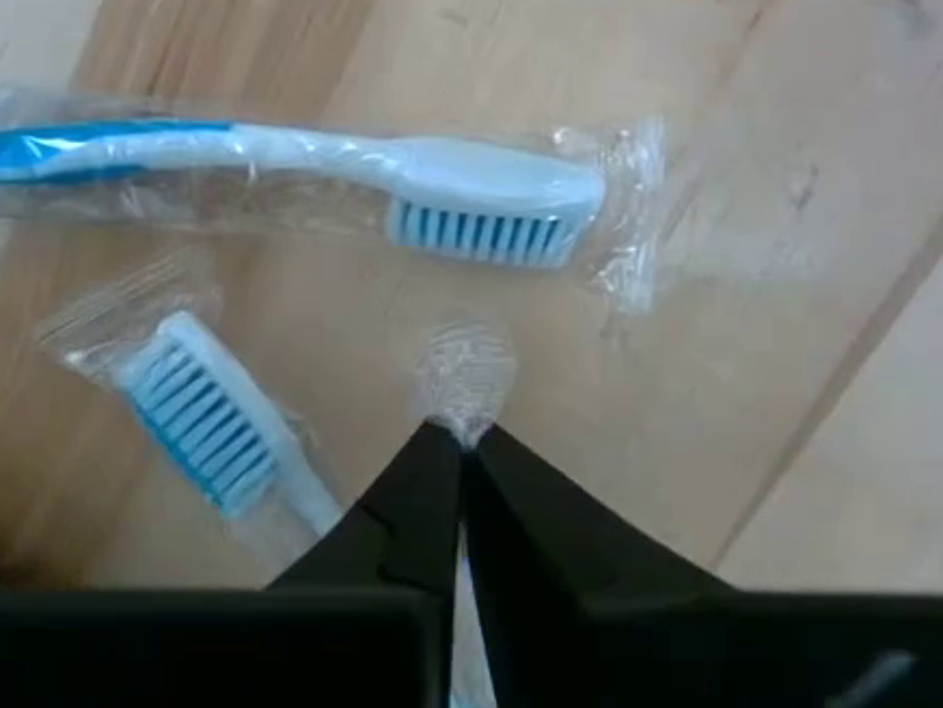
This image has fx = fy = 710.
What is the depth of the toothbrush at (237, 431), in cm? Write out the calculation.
Actual size ≈ 1.7 cm
Opposite edges: (187, 476), (270, 404)
Size in pixels = sqrt((270 - 187)^2 + (476 - 404)^2) = 110 px
Depth = focal length * actual size / size in pixels = 710 * 1.7 / 110 = 11.0 cm
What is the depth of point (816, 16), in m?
0.10
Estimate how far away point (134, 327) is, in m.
0.12
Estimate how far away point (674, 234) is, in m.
0.11
